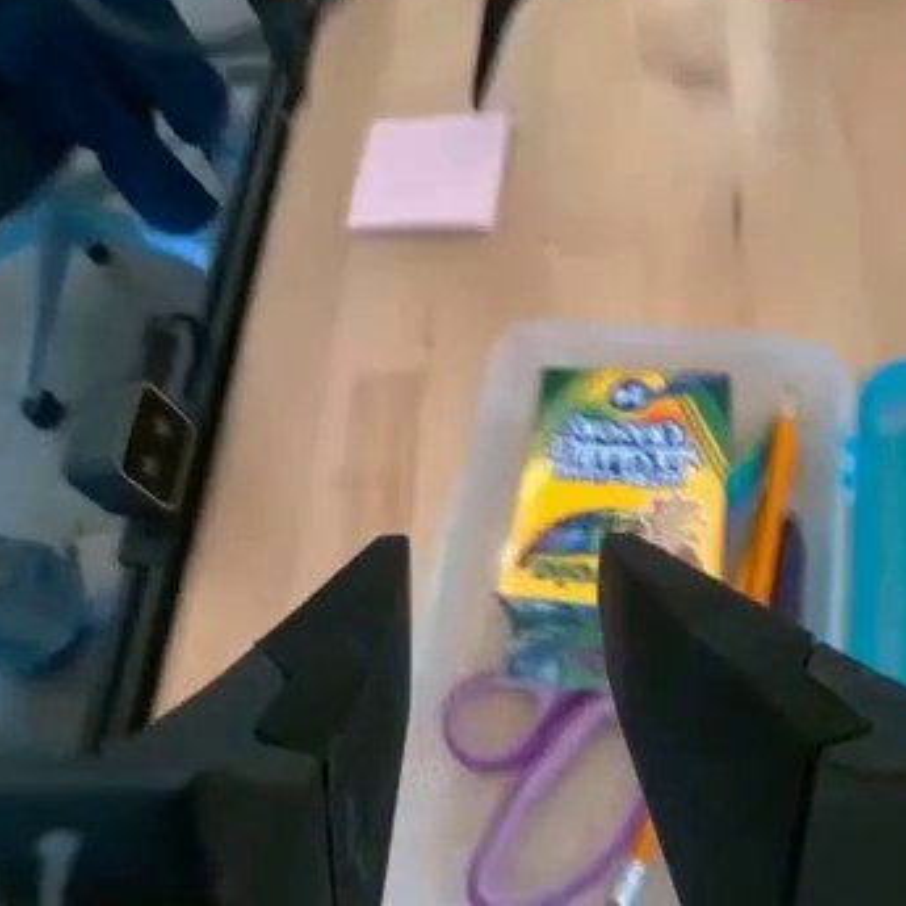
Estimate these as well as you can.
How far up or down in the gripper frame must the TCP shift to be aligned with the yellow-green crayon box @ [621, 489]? The gripper should go 66mm down.
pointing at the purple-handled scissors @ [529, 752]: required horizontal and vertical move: I'd say 23mm right and 148mm down.
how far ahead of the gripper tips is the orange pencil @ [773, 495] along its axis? Looks like 181mm.
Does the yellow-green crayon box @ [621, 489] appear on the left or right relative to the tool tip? Confirmed: right.
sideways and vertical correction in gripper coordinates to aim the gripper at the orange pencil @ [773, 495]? Move the gripper 113mm right and 72mm down.
